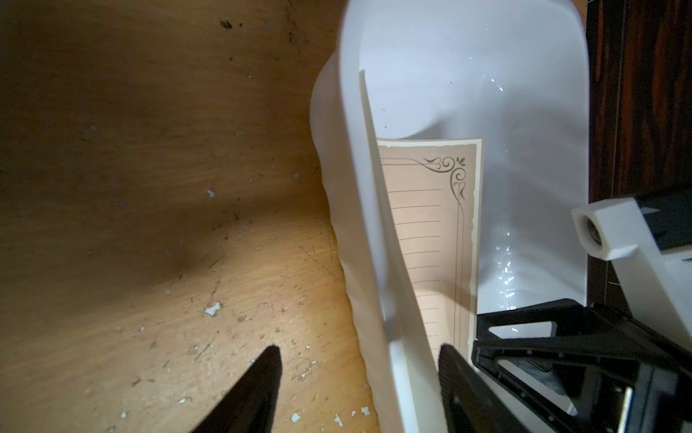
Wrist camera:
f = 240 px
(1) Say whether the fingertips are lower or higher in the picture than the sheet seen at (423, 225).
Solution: Lower.
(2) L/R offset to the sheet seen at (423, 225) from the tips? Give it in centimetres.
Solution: 5.7 centimetres right.
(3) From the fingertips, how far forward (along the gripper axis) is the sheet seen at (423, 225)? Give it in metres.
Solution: 0.115 metres.
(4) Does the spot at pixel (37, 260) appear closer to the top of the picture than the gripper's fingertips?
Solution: Yes.
